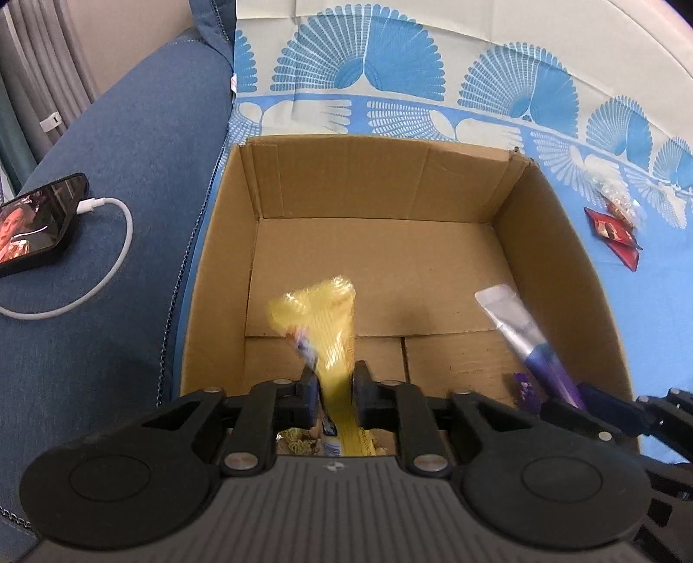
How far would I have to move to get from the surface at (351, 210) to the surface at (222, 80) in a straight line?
About 29.0 centimeters
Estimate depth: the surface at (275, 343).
About 26.4 centimeters
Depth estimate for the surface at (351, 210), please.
About 32.7 centimeters
